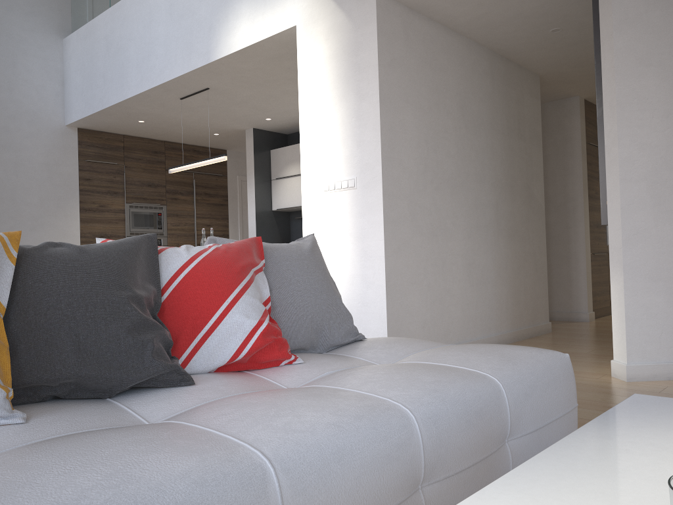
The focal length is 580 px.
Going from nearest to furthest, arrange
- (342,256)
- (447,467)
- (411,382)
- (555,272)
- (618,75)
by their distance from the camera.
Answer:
1. (447,467)
2. (411,382)
3. (618,75)
4. (342,256)
5. (555,272)

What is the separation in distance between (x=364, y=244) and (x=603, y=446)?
3.04m

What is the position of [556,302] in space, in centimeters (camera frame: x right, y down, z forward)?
(251, 57, 664)

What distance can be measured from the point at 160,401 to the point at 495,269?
392 centimetres

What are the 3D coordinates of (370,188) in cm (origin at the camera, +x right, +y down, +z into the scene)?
(22, -42, 384)

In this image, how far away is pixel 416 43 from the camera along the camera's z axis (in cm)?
412

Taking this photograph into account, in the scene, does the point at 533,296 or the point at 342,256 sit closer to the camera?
the point at 342,256

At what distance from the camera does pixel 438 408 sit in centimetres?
136

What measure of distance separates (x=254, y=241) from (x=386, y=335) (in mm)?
1972

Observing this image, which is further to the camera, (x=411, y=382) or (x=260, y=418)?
(x=411, y=382)

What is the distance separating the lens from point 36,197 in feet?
22.2

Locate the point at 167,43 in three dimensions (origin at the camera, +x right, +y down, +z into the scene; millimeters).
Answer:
(-1595, -1966, 5492)

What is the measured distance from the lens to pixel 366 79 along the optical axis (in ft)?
12.7

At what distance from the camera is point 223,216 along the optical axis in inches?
343

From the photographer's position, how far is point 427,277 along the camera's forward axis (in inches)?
162

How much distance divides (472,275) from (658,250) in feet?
4.79

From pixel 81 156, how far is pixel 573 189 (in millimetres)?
5843

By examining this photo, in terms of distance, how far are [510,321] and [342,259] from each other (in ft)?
6.14

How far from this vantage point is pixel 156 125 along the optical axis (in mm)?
7162

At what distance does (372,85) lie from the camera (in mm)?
3824

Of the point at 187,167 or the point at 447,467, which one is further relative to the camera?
the point at 187,167

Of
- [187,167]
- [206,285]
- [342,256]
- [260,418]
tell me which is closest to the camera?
[260,418]

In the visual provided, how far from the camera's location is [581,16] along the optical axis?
4.31m
